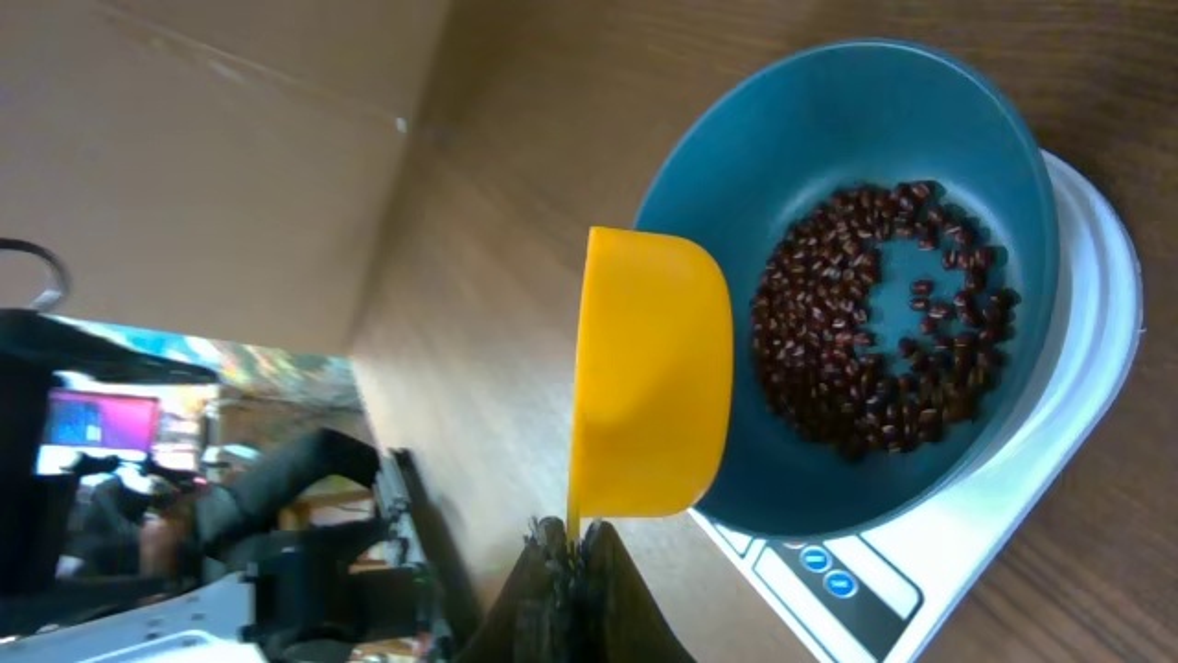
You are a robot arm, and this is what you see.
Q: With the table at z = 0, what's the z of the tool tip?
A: The fingertips are 21.1 centimetres off the table.
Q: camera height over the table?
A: The lens's height over the table is 27.2 centimetres.
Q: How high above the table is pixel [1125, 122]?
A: Pixel [1125, 122] is 0.0 centimetres above the table.
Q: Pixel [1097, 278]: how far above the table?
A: Relative to the table, the height of pixel [1097, 278] is 3.7 centimetres.
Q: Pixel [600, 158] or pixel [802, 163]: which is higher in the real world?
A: The one that's higher is pixel [802, 163].
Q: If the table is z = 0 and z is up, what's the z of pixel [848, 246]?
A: Pixel [848, 246] is 4.5 centimetres above the table.
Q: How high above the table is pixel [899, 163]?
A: Relative to the table, the height of pixel [899, 163] is 4.8 centimetres.
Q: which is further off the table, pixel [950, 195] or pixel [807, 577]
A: The one that's higher is pixel [950, 195].
